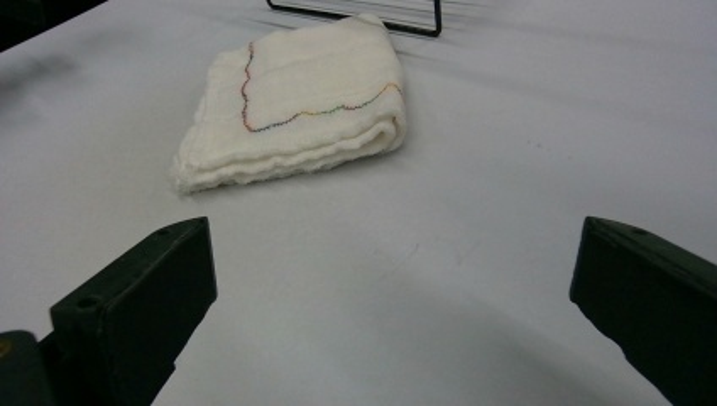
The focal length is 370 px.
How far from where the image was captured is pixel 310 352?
0.138m

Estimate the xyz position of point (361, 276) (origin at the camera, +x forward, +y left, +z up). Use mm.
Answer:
(155, -1, -31)

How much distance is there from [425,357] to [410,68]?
0.609ft

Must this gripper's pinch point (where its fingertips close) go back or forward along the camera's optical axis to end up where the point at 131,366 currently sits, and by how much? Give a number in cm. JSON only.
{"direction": "back", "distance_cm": 5.2}

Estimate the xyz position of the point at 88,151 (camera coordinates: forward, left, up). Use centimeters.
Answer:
(27.2, 20.1, 3.8)

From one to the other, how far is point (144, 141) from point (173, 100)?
0.158 ft

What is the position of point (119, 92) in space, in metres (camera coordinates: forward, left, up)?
(0.325, 0.213, 0.098)

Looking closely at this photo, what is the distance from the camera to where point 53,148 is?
28.7 centimetres

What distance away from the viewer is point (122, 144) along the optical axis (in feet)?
0.876

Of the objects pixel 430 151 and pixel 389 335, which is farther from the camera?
pixel 430 151

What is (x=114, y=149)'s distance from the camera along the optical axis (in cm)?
26.5

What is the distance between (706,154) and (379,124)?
14.2 cm

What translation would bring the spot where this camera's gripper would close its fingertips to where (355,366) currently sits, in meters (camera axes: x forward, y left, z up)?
(0.019, 0.009, -0.052)

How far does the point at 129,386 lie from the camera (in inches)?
2.36

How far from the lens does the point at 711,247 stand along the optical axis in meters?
0.130

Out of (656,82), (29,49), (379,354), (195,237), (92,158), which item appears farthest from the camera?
(29,49)

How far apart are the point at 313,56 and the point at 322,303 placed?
0.170 m

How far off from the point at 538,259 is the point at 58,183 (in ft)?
0.988

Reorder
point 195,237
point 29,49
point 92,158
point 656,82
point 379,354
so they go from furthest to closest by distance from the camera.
point 29,49, point 92,158, point 656,82, point 379,354, point 195,237

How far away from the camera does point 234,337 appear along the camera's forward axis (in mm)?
150

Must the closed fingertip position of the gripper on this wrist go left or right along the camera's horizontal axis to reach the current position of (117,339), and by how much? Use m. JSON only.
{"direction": "left", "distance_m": 0.047}

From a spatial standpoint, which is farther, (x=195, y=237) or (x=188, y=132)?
(x=188, y=132)

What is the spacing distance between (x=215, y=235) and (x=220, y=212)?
0.052 ft

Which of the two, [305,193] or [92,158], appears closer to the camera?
[305,193]

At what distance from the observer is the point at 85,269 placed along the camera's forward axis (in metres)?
0.194

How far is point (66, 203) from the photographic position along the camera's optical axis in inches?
9.27

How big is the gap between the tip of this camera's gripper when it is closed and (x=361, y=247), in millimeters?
54
